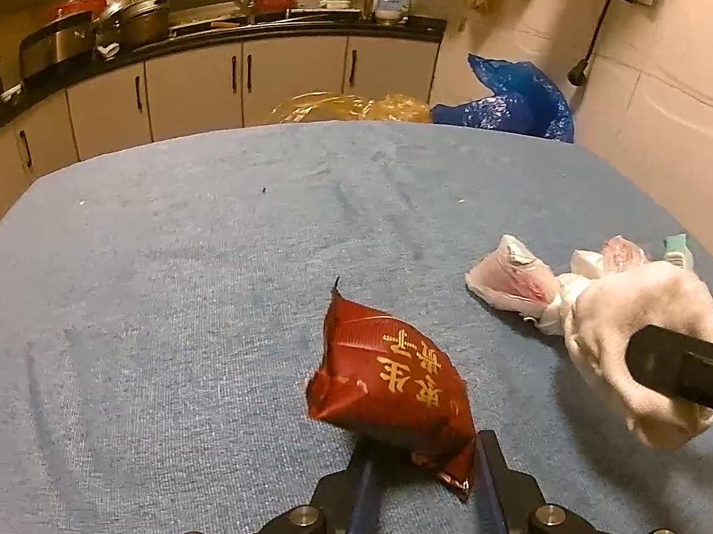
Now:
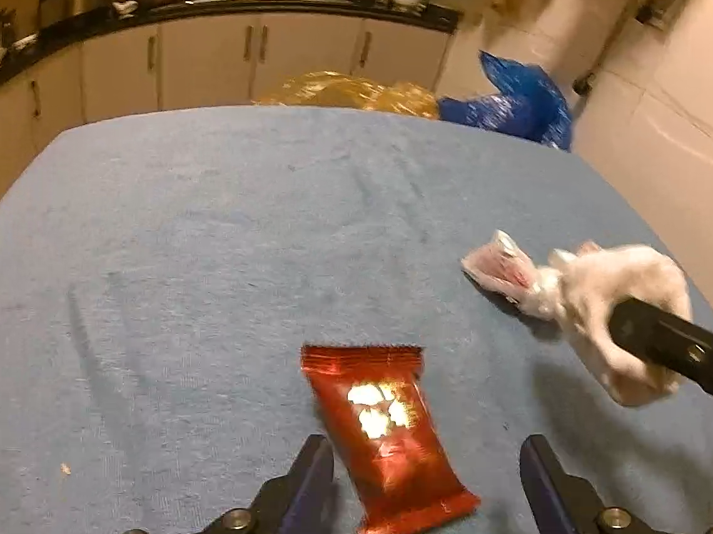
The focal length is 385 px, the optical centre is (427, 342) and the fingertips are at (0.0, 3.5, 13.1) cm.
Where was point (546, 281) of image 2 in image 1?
[568, 292]
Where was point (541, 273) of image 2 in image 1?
[561, 282]
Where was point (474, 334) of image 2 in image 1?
[485, 368]
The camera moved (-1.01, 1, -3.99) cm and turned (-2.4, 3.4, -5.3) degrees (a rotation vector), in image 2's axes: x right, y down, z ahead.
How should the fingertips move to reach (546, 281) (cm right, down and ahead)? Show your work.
Same point in image 1: (568, 292)
Lens distortion: small
With the camera's turn undone = (568, 292) rotated by (2.4, -3.4, 5.3) degrees = (548, 289)
Shift in y = 289 - 281 = 8 px, too small to triangulate
Depth by eye: about 20.0 cm
Right of the camera: about 6.5 cm
Down from the camera: about -3.3 cm
From the fingertips = (right, down, depth) - fingertips = (6.5, -3.3, 20.0) - (0.0, 3.5, 13.1) = (6.5, -6.8, 6.9) cm
Between the fingers? no
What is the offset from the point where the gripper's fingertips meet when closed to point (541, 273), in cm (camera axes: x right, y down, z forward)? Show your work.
Same point in image 1: (561, 282)
Lens distortion: small
With the camera's turn undone = (561, 282) rotated by (2.4, -3.4, 5.3) degrees = (542, 278)
Shift in y = 278 - 273 = 5 px, too small to triangulate
Depth by eye: about 20.4 cm
Right of the camera: about 6.3 cm
Down from the camera: about -3.8 cm
From the fingertips = (right, down, depth) - fingertips = (6.3, -3.8, 20.4) - (0.0, 3.5, 13.1) = (6.3, -7.3, 7.3) cm
Between the fingers? no
